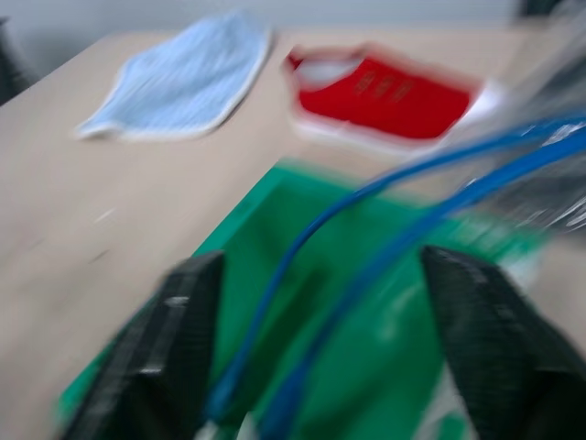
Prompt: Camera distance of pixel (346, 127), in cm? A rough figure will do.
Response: 31 cm

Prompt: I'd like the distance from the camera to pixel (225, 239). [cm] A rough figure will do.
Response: 16 cm

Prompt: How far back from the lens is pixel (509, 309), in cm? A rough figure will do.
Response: 7 cm

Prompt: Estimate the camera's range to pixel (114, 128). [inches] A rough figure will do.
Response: 17 in

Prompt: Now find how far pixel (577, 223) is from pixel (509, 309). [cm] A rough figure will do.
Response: 16 cm

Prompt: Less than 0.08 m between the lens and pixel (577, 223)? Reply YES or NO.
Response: NO

